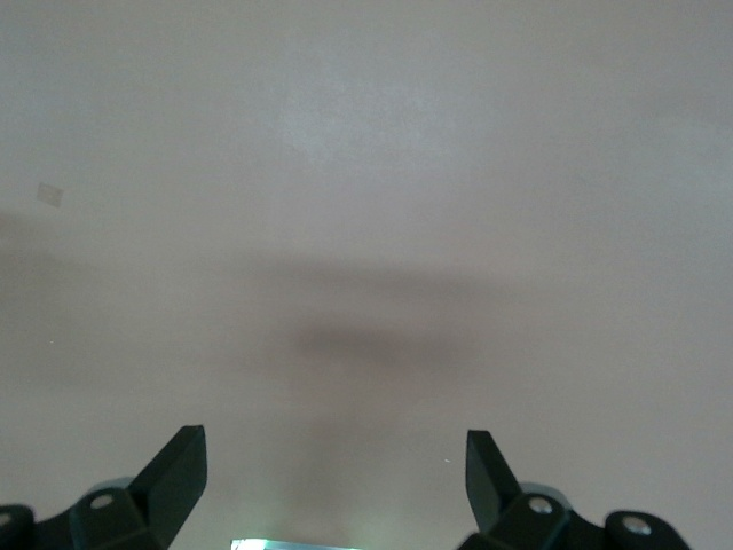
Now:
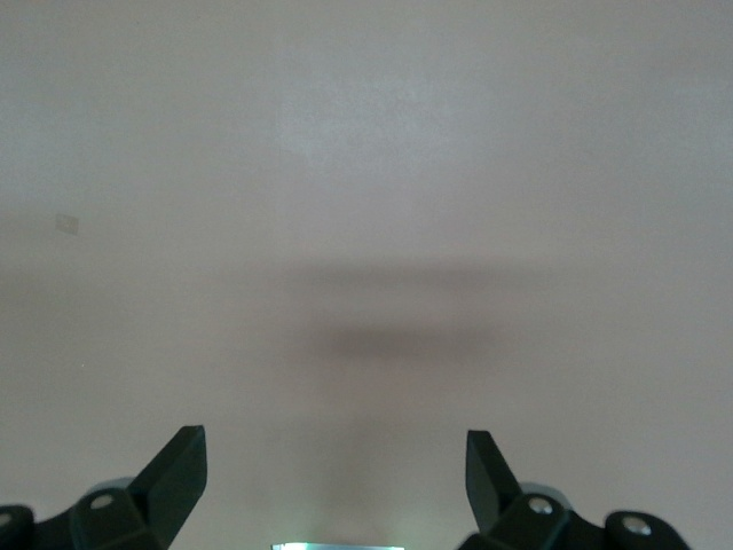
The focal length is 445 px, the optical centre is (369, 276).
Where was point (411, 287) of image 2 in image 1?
[398, 292]
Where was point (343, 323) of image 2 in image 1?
[326, 322]
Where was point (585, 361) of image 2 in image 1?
[558, 379]
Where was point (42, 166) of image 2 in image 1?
[29, 132]
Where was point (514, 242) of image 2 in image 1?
[502, 258]
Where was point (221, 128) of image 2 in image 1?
[223, 115]
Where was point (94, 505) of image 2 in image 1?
on the gripper
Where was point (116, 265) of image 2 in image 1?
[98, 242]
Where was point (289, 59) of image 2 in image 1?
[299, 53]
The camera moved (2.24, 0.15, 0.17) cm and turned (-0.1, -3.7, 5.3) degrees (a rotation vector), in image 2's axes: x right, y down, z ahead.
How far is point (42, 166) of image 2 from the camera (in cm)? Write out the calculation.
Same point in image 1: (29, 132)
Lens distortion: small
Without the rotation = (29, 132) rotated by (0.1, 3.7, -5.3) degrees = (61, 167)
Shift in x = 61 − 42 = 19 px
Pixels from centre = 61 − 369 = -308 px
Depth = (focal length × move right − pixels from centre × move ahead) / shift = (445 × 2.24 − (-308) × 0.17) / 19 = (996.8 − (-52.36)) / 19 = 1049.16 / 19 = 55.2 cm
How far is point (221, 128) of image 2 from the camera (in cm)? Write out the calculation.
Same point in image 1: (223, 115)
Lens distortion: small
Without the rotation = (223, 115) rotated by (0.1, 3.7, -5.3) degrees = (240, 130)
Shift in x = 240 − 221 = 19 px
Pixels from centre = 240 − 369 = -129 px
Depth = (focal length × move right − pixels from centre × move ahead) / shift = (445 × 2.24 − (-129) × 0.17) / 19 = (996.8 − (-21.93)) / 19 = 1018.73 / 19 = 53.6 cm
